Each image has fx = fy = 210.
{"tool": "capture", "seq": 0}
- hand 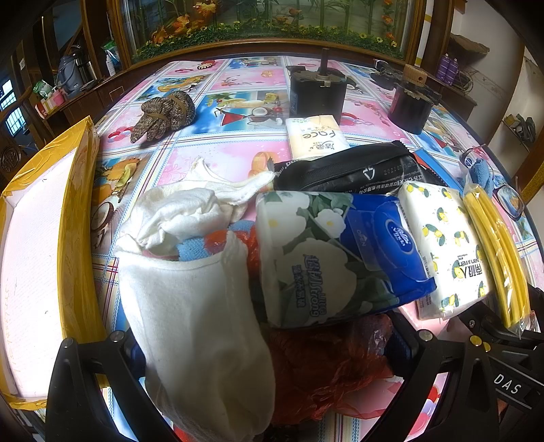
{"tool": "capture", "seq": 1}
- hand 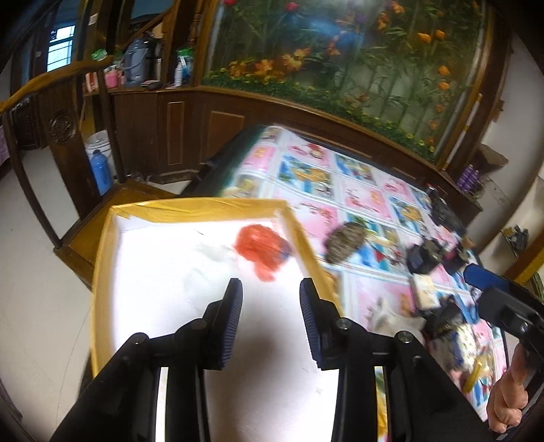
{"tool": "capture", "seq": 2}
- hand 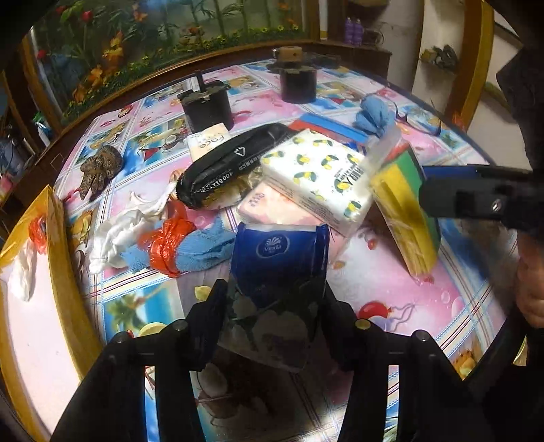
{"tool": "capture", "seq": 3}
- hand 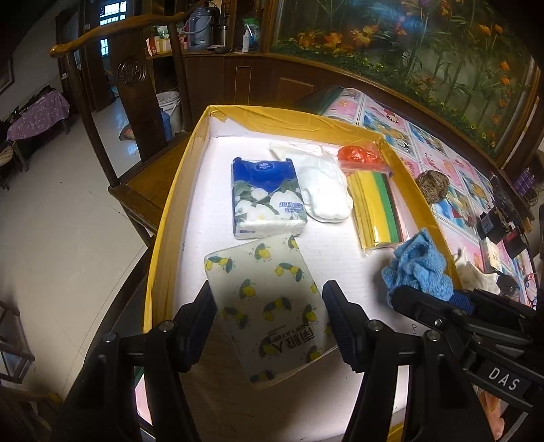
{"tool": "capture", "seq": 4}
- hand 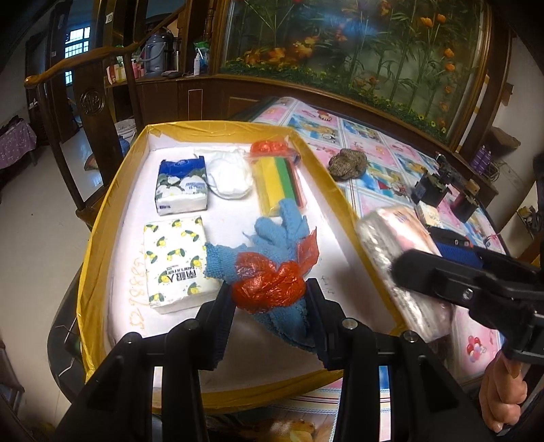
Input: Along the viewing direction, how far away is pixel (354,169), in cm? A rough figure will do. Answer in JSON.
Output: {"answer_cm": 31}
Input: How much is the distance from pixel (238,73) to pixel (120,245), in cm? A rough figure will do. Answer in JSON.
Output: {"answer_cm": 144}
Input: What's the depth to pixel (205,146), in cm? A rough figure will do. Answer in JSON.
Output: {"answer_cm": 29}
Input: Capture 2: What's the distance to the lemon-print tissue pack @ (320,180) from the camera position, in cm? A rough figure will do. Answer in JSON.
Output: {"answer_cm": 12}
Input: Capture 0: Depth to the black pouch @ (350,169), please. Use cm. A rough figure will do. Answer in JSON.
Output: {"answer_cm": 12}
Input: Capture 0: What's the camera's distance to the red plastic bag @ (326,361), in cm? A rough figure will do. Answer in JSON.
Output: {"answer_cm": 7}
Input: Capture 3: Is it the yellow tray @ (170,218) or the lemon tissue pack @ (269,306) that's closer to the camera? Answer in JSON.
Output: {"answer": "lemon tissue pack"}
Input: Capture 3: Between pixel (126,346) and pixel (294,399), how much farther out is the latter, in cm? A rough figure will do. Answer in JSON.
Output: {"answer_cm": 4}
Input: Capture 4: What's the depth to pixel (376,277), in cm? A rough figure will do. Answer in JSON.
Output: {"answer_cm": 16}
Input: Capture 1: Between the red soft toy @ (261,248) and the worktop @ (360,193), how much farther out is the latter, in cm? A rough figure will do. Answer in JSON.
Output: {"answer_cm": 23}
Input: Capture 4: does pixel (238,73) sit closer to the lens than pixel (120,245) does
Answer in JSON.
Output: {"answer": false}
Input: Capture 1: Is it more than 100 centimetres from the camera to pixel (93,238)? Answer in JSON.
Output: {"answer": false}
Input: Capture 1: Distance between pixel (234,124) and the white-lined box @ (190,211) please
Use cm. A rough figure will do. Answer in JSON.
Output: {"answer_cm": 119}
